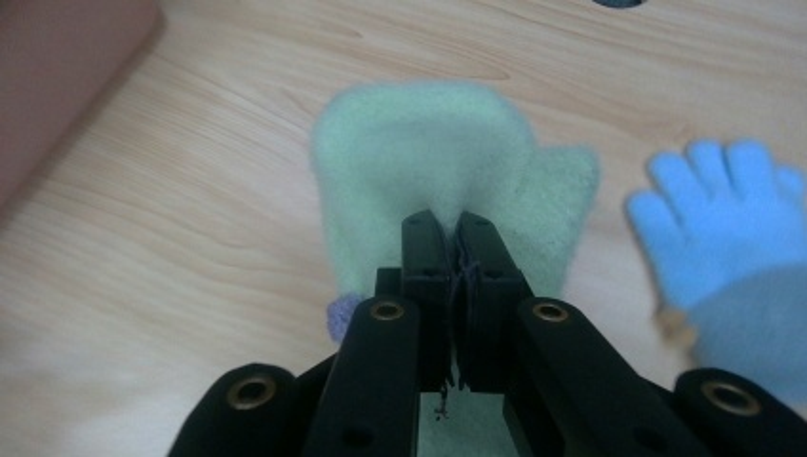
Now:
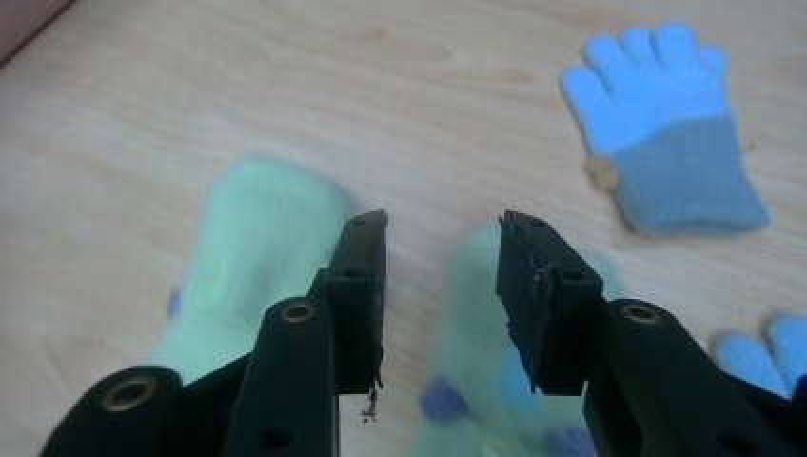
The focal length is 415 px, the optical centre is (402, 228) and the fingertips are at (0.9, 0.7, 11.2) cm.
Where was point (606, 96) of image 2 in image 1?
[678, 230]
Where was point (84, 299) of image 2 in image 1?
out of view
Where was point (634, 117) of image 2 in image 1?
[710, 257]
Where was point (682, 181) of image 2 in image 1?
[769, 349]
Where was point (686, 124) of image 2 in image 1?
[768, 272]
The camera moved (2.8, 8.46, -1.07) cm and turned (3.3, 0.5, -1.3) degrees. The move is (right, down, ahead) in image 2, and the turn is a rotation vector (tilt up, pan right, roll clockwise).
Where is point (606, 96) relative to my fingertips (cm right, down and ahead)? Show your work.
Same point in image 1: (678, 230)
Lens distortion: small
With the camera's turn undone = (678, 230) rotated by (-3.3, -0.5, 1.3) degrees = (673, 260)
Shift in y = 260 - 96 = 164 px
Pixels from centre = 260 - 228 = 32 px
Depth = (focal length · move down - pixels from centre · move ahead) / shift = (415 · 8.46 - 32 · (-1.07)) / 164 = (3510.9 - (-34.24)) / 164 = 3545.14 / 164 = 21.6 cm
Right of the camera = (x - centre x) · depth / focal length = (606 - 402) · 21.6 / 415 = 10.6 cm
Down from the camera = (y - centre y) · depth / focal length = (96 - 228) · 21.6 / 415 = -6.9 cm
Offset = (right, down, depth) - fingertips = (10.6, -6.9, 21.6) - (0.9, 0.7, 11.2) = (9.7, -7.6, 10.4) cm
Would the fingertips close on that exact spot? no
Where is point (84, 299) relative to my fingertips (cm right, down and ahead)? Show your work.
Same point in image 1: out of view, so can't triangulate
Depth ≈ 18.6 cm
Right of the camera ≈ -14.4 cm
Down from the camera ≈ 3.3 cm
Offset = (right, down, depth) - fingertips = (-14.4, 3.3, 18.6) - (0.9, 0.7, 11.2) = (-15.3, 2.6, 7.4) cm
Would the fingertips close on that exact spot? no
